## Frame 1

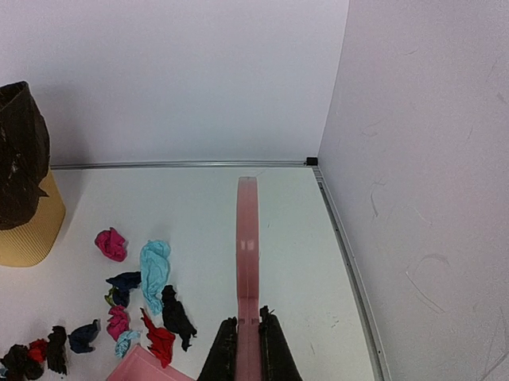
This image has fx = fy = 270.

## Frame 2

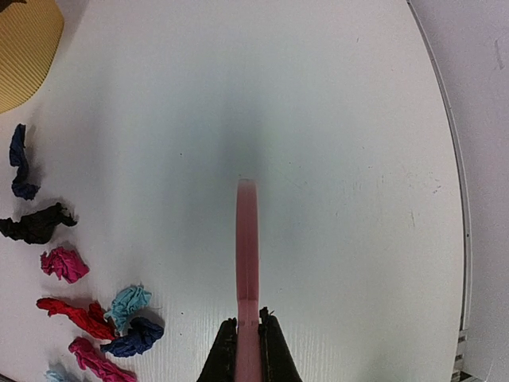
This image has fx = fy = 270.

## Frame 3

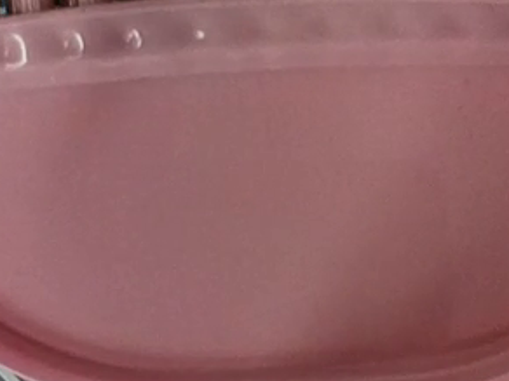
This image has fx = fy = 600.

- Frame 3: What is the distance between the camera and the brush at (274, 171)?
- 0.061 m
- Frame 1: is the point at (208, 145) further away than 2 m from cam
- no
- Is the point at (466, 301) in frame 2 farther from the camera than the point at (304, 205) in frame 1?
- no
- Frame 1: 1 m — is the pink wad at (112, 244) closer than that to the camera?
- yes
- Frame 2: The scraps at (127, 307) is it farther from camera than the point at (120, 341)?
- yes
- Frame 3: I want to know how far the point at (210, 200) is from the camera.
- 0.063 m
